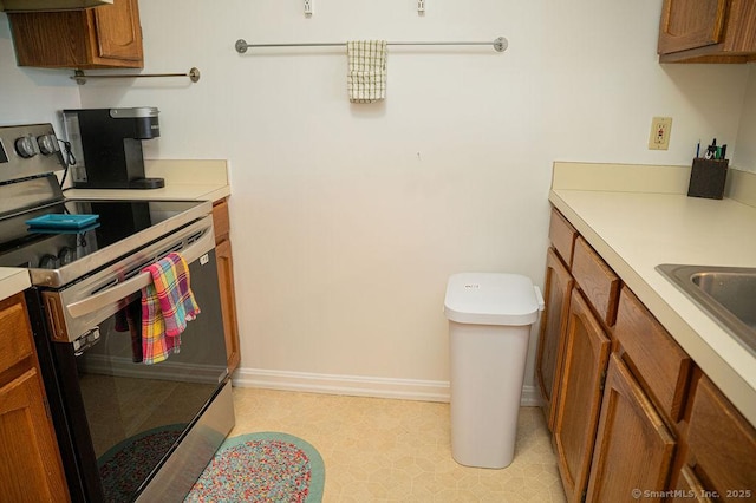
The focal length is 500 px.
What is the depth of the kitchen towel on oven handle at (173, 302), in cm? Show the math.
Edges: (169, 253), (169, 356)
Real span ≈ 29.5 cm
Apparent span = 356 - 253 = 103 px
Distance from the camera = focal length × real span / apparent span = 500 × 29.5 / 103 = 143.2 cm
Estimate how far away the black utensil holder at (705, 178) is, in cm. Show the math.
Edges: (707, 158), (707, 198)
Real span ≈ 14.5 cm
Apparent span = 198 - 158 = 40 px
Distance from the camera = focal length × real span / apparent span = 500 × 14.5 / 40 = 181.2 cm
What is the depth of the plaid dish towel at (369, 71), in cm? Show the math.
Edges: (367, 40), (367, 103)
Real span ≈ 23.9 cm
Apparent span = 103 - 40 = 63 px
Distance from the camera = focal length × real span / apparent span = 500 × 23.9 / 63 = 189.7 cm
